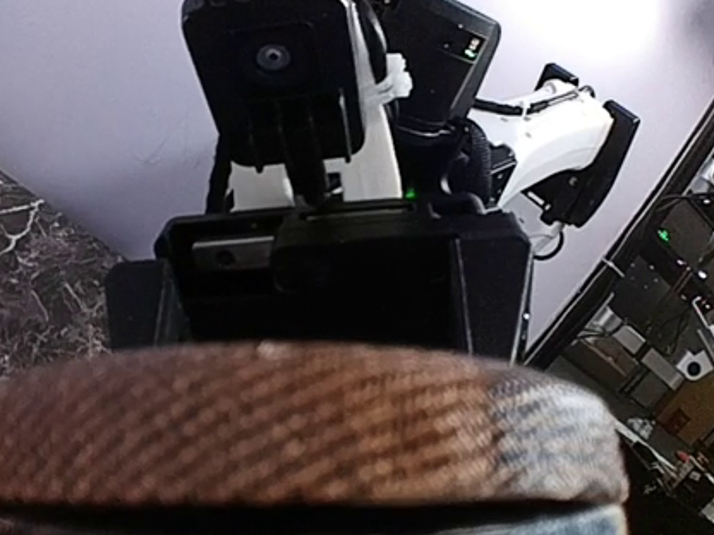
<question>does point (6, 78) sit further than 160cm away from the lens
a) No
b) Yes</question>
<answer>a</answer>
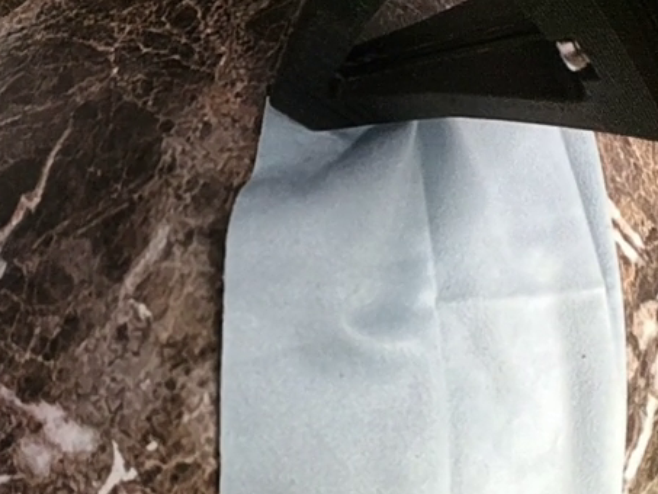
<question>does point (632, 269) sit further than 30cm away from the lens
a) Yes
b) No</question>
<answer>b</answer>
